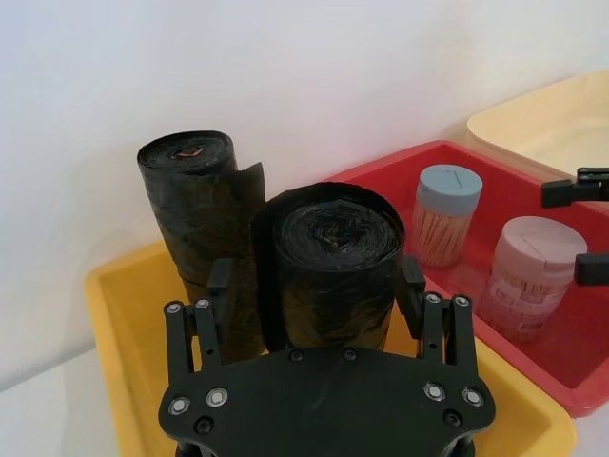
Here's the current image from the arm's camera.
### Which of the spot at pixel (362, 258) or the spot at pixel (15, 238) is the shorter distance from the camera?
spot at pixel (362, 258)

### Check whether the distance from the camera to the spot at pixel (514, 99) is below 60 cm. Reply YES or NO.
YES

### Is the spot at pixel (589, 254) in excess of 41 cm from the lens? Reply YES or NO.
NO

### In this picture, how far from the camera is the spot at pixel (129, 101) in centimeters? No need to be exact. Number only.
24

